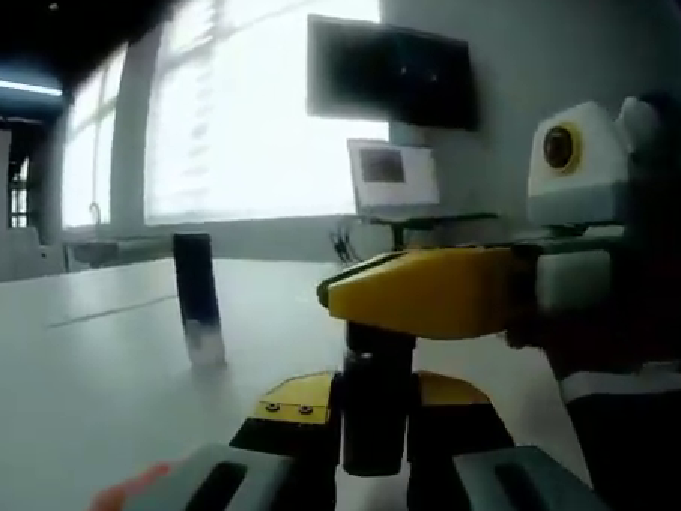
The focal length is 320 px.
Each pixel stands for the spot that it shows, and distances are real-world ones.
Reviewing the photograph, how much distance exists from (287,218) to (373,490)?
141.8 cm

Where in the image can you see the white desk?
(48, 384)

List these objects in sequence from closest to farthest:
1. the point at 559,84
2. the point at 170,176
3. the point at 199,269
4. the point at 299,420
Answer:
1. the point at 299,420
2. the point at 199,269
3. the point at 559,84
4. the point at 170,176

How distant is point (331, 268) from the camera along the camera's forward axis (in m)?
0.82

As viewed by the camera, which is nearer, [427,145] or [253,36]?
[427,145]

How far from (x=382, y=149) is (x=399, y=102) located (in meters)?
0.17

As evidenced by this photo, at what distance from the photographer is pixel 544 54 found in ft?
2.92

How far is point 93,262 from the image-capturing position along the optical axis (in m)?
1.65

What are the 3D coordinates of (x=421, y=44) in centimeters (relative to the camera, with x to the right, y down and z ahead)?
(27.6, -73.8, 92.3)

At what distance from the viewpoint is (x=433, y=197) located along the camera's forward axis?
3.658ft

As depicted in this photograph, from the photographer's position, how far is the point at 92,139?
2.36 m

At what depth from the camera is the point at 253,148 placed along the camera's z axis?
1538mm

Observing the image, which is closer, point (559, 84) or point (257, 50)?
point (559, 84)

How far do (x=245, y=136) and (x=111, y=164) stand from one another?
161.4 centimetres

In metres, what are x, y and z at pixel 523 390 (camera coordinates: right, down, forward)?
(0.130, 0.100, 0.190)

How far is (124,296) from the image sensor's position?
52.6cm

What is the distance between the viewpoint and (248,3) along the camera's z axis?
1500 millimetres

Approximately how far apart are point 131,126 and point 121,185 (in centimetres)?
47.8
